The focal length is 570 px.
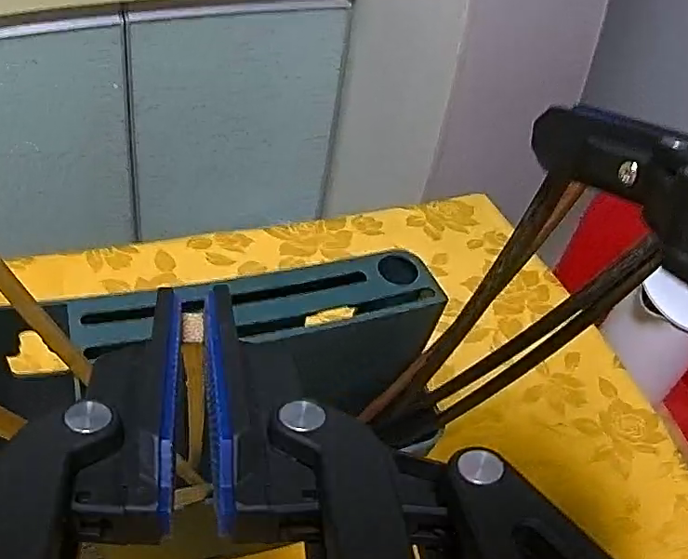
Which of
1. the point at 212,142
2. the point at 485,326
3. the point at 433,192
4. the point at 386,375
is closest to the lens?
the point at 386,375

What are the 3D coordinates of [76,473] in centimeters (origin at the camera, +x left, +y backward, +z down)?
(3.4, -7.0, 2.8)

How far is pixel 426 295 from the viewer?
0.834 feet

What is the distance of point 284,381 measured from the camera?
97 mm

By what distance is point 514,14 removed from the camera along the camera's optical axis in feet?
2.302

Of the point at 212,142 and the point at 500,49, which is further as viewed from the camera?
the point at 212,142

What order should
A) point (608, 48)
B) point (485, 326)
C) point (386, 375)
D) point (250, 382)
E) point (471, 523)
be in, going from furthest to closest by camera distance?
point (608, 48), point (485, 326), point (386, 375), point (250, 382), point (471, 523)

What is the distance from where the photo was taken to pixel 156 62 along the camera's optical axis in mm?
784

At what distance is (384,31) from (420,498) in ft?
2.818

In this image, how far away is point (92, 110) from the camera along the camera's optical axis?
788 mm

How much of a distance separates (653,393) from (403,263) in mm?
533

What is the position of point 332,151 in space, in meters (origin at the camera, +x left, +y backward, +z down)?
(0.020, -1.084, -0.244)

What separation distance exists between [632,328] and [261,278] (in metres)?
0.527

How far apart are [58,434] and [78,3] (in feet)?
2.553

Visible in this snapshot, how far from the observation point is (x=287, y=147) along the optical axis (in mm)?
1025

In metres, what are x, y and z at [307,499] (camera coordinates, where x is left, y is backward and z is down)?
(0.003, -0.074, 0.030)

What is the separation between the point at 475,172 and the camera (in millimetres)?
890

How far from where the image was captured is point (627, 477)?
38.2cm

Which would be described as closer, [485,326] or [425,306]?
[425,306]

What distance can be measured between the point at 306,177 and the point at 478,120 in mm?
405

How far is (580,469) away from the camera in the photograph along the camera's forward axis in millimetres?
384
